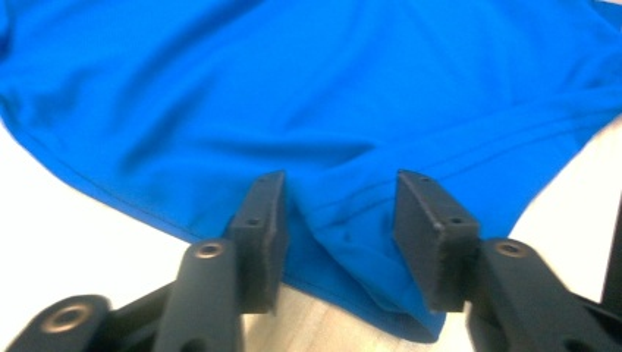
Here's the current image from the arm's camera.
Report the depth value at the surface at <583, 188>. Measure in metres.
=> 0.146 metres, roughly.
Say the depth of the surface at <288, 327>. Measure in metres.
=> About 0.103 metres.
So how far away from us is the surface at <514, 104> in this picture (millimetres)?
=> Its depth is about 165 millimetres.
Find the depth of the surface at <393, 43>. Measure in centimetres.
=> Somewhere near 17.4 centimetres.
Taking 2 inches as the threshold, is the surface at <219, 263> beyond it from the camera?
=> Yes.
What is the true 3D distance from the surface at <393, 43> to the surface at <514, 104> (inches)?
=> Around 2.8 inches, point to point.
